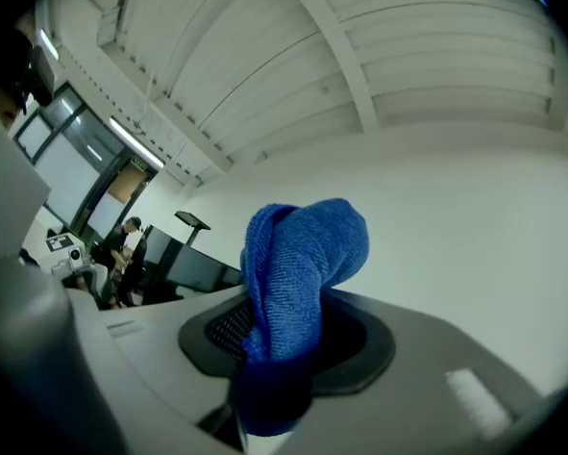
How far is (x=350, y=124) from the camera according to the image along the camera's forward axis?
3.065 ft

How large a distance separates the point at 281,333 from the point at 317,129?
4.659 ft

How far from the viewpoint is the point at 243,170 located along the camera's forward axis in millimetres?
1659

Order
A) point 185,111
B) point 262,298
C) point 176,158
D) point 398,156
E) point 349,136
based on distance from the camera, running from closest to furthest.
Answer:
point 262,298, point 398,156, point 349,136, point 185,111, point 176,158

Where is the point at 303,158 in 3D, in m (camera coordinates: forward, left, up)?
(1.102, -0.157, 0.565)

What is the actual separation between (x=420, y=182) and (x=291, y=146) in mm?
1165

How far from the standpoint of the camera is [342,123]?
0.971 metres

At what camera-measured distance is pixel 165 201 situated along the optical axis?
2604mm

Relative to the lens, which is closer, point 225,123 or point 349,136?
point 349,136

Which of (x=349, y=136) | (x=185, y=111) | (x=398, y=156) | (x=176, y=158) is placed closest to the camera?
(x=398, y=156)

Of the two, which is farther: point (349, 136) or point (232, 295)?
point (349, 136)

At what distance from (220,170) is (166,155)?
5.943 feet

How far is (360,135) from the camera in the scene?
83.5cm

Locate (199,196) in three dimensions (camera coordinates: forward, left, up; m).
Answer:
(2.225, 1.431, 0.500)

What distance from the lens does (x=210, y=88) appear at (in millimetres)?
968

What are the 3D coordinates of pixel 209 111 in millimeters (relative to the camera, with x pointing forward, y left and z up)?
(1221, 833, 1267)

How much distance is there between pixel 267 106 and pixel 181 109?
122.8cm

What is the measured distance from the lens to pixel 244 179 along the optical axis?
150.4cm

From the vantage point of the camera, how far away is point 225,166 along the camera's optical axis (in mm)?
1889

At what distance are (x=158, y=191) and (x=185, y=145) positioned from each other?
1.339 meters

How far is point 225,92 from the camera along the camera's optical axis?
39.33 inches

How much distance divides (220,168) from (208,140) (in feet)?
1.374

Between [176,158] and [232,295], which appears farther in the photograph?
[176,158]
